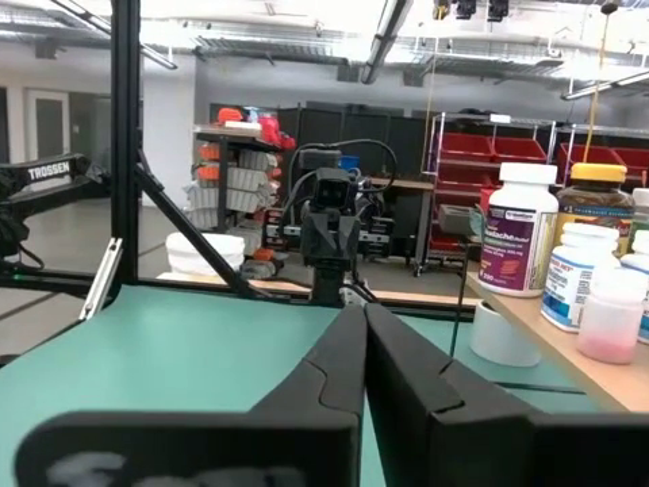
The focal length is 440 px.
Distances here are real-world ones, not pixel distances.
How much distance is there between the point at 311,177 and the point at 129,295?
38.3 centimetres

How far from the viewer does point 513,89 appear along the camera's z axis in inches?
174.36

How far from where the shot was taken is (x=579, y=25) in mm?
4080

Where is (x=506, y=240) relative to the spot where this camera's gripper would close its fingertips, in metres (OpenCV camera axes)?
(0.169, -0.022, 0.321)

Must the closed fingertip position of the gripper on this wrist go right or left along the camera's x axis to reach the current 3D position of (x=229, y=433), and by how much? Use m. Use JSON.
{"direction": "left", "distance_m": 0.017}

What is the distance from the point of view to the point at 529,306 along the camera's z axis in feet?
1.333

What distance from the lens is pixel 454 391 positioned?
0.204 ft

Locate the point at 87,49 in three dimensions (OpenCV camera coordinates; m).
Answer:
(-2.399, -1.961, 4.342)

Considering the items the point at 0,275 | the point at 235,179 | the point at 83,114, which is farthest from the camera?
the point at 83,114

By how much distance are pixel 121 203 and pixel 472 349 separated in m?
0.609

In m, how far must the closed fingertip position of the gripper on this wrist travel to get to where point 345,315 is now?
0.014

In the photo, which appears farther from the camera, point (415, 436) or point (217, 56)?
point (217, 56)

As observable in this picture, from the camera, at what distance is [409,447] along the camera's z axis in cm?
6.8

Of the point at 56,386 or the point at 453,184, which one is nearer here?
the point at 56,386

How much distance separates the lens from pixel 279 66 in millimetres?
4611

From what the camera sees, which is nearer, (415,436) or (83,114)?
(415,436)

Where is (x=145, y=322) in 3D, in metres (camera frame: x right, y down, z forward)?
(-0.267, 0.118, 0.644)

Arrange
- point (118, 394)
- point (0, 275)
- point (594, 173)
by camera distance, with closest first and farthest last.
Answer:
point (594, 173), point (118, 394), point (0, 275)

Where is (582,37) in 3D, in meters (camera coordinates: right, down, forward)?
(2.417, -1.937, 4.095)

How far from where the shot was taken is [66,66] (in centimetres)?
437.3

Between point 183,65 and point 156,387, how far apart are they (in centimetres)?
483.0

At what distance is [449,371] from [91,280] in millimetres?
831

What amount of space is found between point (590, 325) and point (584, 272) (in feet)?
0.179

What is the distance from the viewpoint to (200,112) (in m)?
4.730

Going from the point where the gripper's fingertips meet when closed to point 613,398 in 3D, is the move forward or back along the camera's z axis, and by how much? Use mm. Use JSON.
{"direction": "forward", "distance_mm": 143}

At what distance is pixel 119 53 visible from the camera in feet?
2.235

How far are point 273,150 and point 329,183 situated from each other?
8.555 feet
